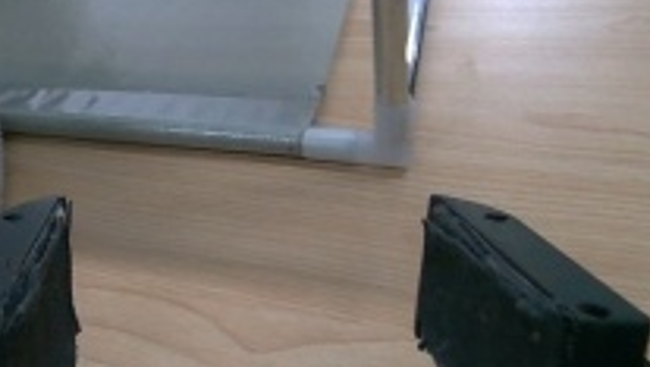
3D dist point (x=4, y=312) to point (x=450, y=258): 6.1 cm
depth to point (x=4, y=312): 6.7 cm
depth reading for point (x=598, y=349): 7.7 cm
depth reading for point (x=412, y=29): 28.5 cm
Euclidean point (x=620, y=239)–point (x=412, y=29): 11.4 cm
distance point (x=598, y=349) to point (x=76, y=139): 22.6 cm
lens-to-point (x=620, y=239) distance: 21.8 cm
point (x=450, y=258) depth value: 10.0 cm
